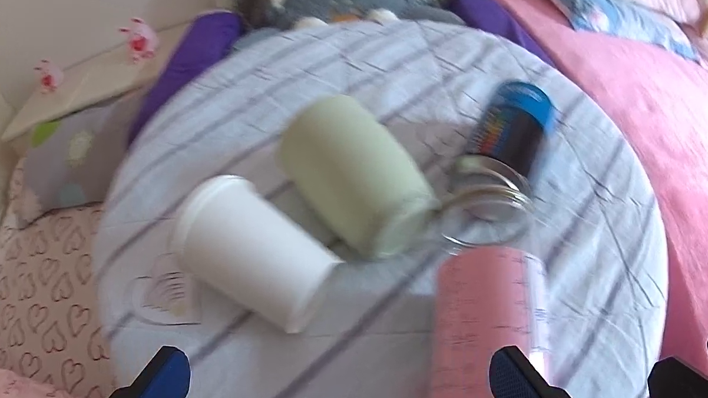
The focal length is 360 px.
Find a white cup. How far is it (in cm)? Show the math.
Position in the image: (251, 249)
Opposite edges: (226, 296), (277, 209)
Span in pixels = √((277 - 226)² + (296 - 209)²) = 101 px
Physical span ≈ 6.1 cm
Depth = focal length · physical span / span in pixels = 360 · 6.1 / 101 = 21.7 cm
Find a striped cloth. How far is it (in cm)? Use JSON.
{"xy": [581, 223], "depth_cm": 24.2}
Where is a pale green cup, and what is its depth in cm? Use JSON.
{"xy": [354, 173], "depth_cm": 21.5}
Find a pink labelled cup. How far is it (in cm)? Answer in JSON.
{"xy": [481, 329], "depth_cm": 15.9}
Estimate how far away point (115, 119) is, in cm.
84.8
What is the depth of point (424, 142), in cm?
30.2
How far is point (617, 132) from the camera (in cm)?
29.7
